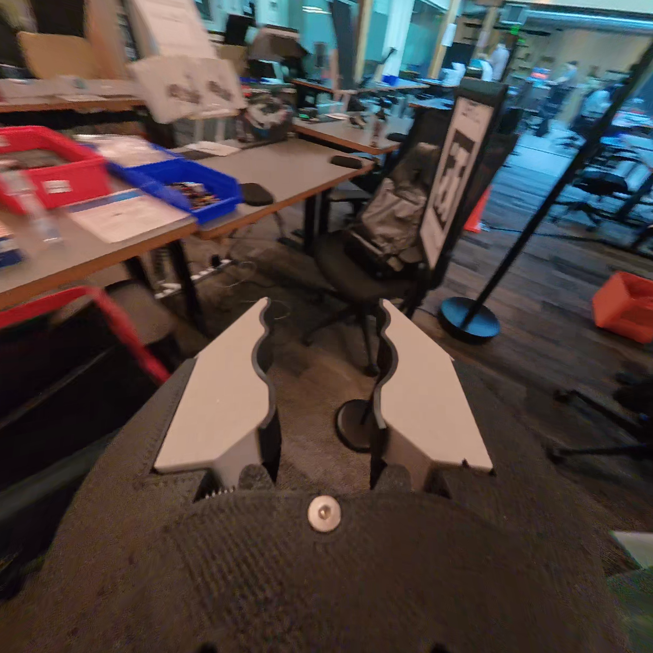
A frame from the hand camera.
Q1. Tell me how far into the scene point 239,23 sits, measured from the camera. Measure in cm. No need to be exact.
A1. 231cm

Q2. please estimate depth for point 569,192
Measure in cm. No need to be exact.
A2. 419cm

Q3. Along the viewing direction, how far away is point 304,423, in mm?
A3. 1225mm

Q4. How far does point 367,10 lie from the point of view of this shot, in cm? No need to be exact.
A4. 482cm

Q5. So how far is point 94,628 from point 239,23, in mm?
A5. 3527mm

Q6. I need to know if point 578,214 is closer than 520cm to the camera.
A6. yes

